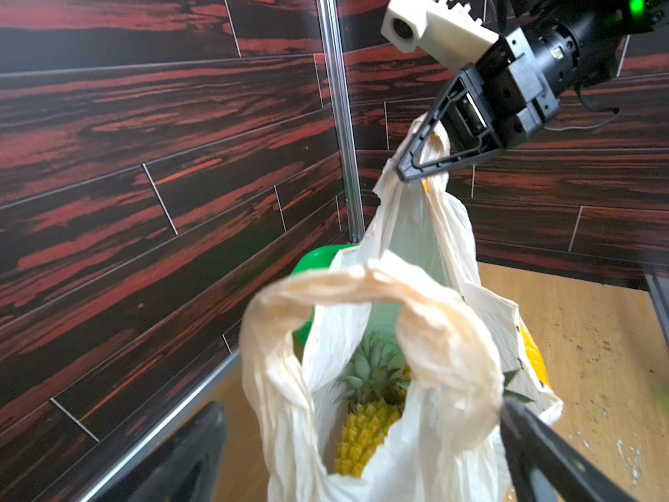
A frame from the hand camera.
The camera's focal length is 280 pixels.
What's the depth to the surface at (593, 258)? Use cm. Return JSON. -> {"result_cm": 59}
is the surface at (208, 420) behind the surface at (665, 51) depth-wise
Return JSON. -> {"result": false}
Can you estimate how far the surface at (208, 420) is from the surface at (162, 18)? Use cm. Return JSON. -> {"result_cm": 53}
Does the surface at (566, 181) appear closer to the camera than the surface at (162, 18) in this picture? Return JSON. -> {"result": false}
I'd like to know the distance between the surface at (134, 281) and the surface at (593, 258). Use cm. Return JSON. -> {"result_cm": 89}
Which one is more distant from the lens: the surface at (134, 281) or the surface at (476, 180)? Return JSON. -> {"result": "surface at (476, 180)"}
